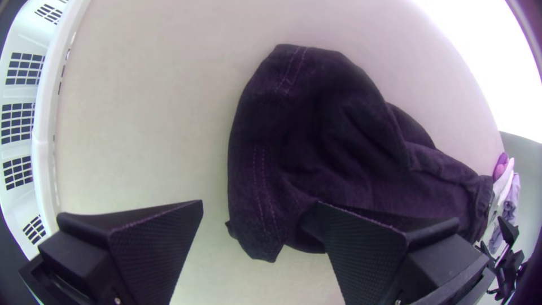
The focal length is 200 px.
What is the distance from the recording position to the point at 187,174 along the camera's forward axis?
146mm

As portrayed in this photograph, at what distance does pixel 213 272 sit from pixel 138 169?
0.12 metres

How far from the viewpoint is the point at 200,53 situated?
128 mm

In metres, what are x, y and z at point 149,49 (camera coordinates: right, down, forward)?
(-0.087, -0.085, 0.122)

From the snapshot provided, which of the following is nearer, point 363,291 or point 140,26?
point 363,291

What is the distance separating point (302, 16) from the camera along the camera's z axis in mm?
129

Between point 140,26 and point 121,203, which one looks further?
point 121,203

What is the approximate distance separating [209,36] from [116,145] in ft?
0.39

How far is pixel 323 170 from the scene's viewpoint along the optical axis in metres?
0.13

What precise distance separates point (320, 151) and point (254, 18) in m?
0.12

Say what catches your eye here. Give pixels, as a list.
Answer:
- shirt [333,130]

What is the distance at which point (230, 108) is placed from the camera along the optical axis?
5.50 inches

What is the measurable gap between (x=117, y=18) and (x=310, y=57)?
0.576ft

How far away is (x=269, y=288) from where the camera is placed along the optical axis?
18.2 centimetres

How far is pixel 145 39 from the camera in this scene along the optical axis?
0.391 ft

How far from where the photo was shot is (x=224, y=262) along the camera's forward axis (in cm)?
16.7

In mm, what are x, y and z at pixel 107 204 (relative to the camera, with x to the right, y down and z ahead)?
(-145, 47, 143)

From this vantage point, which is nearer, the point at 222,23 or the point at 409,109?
the point at 222,23
